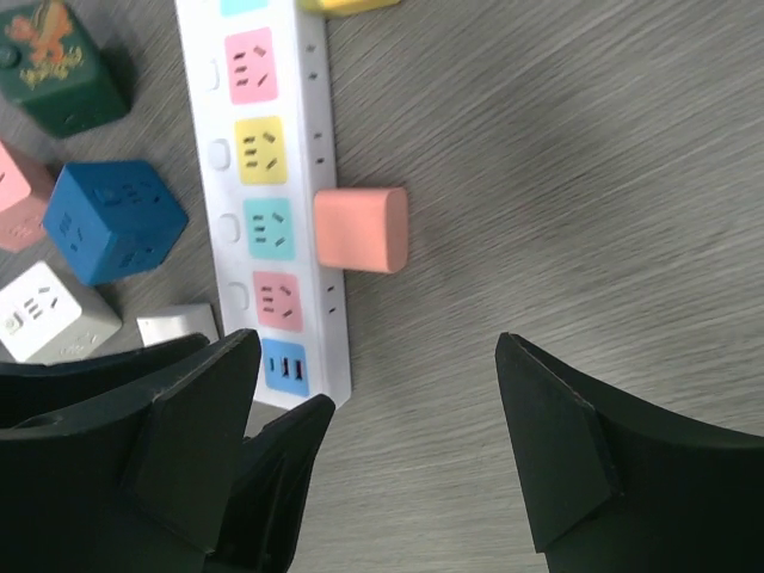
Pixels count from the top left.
Q: How wide is the small pink plug at pixel <362, 223>, for grasping purposes? Answer in meters.
A: ~0.048 m.
Q: Distance, the white plug at pixel <179, 321> to the small pink plug at pixel <362, 223>? Answer in meters.
A: ~0.169 m.
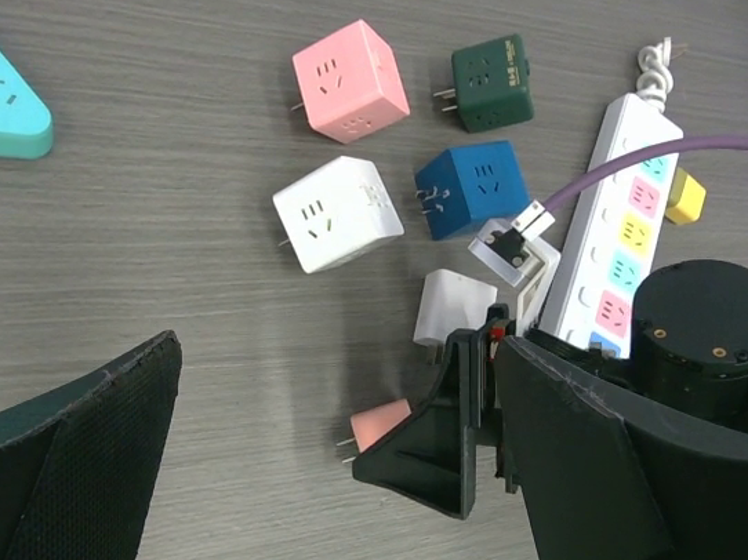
Q: How wide is the pink cube plug at pixel <351, 87>, for grasping purposes? Answer in meters.
A: ~0.076 m.
Q: Distance, the pink cube plug at pixel <351, 87> to the yellow block at pixel <686, 196>? Answer in meters.
A: ~0.370 m.
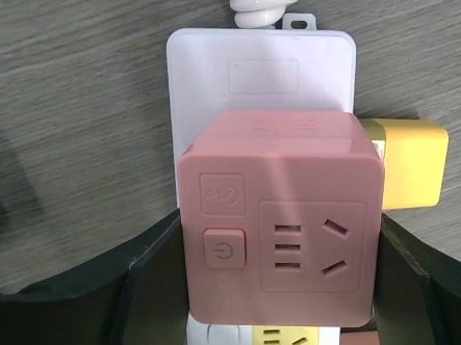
Q: How wide is the plug at pixel <281, 187>, for grasping purposes? Answer in meters.
A: ~0.056 m.
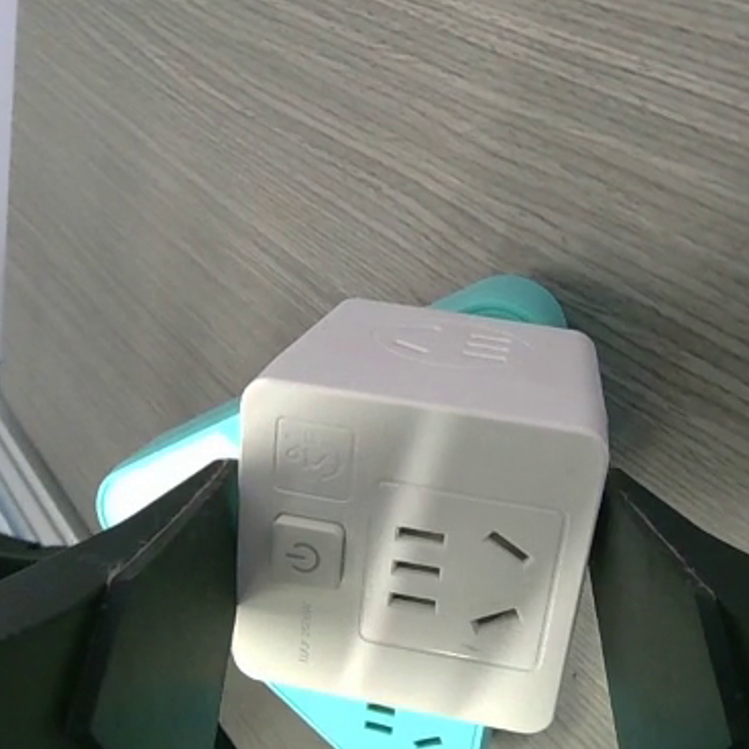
Q: How wide is the white cube socket, for grasping purposes? Answer in meters.
A: ~0.057 m.
